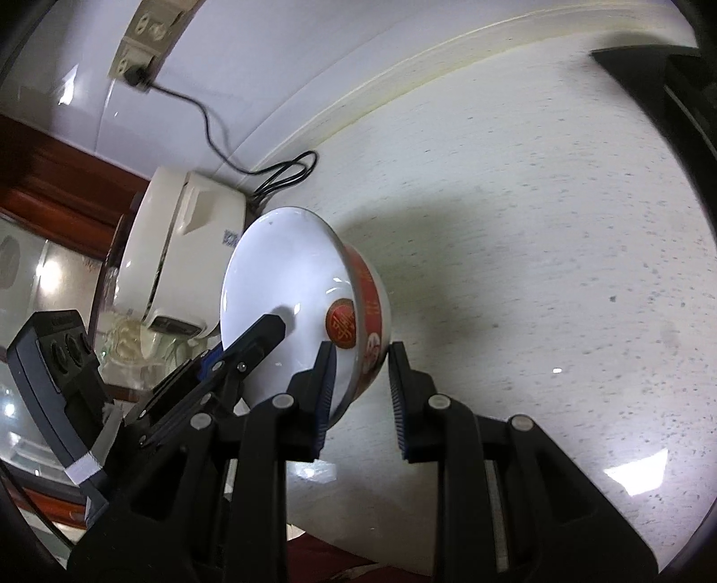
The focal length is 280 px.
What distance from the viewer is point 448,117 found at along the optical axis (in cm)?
24.8

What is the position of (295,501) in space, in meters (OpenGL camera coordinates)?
(-0.077, -0.253, -0.245)

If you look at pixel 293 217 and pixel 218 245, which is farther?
pixel 218 245

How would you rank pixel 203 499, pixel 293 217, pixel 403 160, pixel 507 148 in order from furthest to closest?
pixel 403 160, pixel 507 148, pixel 293 217, pixel 203 499

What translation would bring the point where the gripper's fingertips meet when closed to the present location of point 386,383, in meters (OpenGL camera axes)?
(0.020, -0.045, -0.090)

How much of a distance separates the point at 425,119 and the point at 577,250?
21.5 centimetres

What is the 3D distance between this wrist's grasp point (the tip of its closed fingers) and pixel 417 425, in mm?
62

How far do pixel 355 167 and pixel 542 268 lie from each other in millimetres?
243

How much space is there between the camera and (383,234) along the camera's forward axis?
264 mm

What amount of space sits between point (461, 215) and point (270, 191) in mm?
321

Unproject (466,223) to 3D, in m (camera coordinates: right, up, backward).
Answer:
(0.086, 0.051, -0.211)

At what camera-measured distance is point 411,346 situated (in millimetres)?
216

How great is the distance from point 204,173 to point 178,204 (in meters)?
0.175

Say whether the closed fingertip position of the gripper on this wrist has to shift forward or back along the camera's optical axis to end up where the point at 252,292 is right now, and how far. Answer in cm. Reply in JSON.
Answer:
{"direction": "forward", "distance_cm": 2.1}

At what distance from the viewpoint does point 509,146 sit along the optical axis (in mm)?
197

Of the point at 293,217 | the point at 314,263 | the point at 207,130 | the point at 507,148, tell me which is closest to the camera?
the point at 293,217

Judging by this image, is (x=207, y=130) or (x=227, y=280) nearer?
(x=227, y=280)

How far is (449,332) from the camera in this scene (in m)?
0.199

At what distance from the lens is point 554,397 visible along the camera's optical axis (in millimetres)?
136

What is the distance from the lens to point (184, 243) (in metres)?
0.303

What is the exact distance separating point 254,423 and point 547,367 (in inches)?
6.77

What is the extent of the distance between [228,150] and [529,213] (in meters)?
0.455

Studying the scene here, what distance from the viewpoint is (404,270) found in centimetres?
23.8

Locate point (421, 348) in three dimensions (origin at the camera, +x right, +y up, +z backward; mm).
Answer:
(47, -49, -210)

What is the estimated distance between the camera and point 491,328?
17.9 centimetres

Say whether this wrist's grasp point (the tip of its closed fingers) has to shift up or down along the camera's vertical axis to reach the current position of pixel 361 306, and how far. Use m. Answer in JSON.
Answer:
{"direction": "up", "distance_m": 0.029}
